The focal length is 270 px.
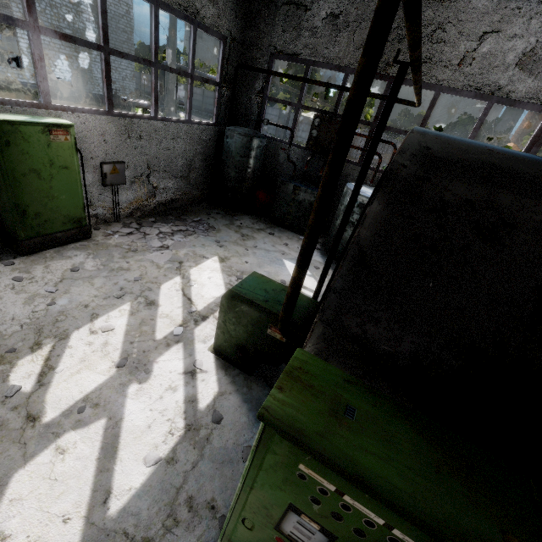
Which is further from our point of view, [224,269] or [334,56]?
[334,56]

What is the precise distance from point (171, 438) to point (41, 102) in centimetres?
635

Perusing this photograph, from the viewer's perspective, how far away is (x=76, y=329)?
4277 millimetres

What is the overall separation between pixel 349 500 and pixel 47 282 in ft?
19.5

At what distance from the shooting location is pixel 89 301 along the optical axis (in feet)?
15.8

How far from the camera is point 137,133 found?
277 inches

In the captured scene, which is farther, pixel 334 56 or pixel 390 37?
pixel 334 56

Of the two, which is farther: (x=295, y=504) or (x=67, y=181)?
(x=67, y=181)

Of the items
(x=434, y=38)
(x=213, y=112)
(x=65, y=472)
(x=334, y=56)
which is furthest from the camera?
(x=213, y=112)

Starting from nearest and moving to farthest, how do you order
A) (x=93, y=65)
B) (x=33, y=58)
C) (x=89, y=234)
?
(x=33, y=58) → (x=89, y=234) → (x=93, y=65)

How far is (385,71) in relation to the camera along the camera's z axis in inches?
303

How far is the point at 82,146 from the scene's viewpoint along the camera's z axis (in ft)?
19.7

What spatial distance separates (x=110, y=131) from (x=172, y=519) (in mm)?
7422

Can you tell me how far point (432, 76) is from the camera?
287 inches

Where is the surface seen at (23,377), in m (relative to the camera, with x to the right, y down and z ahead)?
(-3.18, 1.37, 3.48)

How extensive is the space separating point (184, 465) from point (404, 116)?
45.5 m

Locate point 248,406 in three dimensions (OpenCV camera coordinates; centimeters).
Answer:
(-32, 191, 383)

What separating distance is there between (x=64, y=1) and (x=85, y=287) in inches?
1230

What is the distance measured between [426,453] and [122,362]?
13.1 feet

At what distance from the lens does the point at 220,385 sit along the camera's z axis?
4.00 meters

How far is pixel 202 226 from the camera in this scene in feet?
27.8

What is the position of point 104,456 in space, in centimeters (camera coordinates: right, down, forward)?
(-183, 203, 297)

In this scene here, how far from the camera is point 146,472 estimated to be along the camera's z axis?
9.64 ft
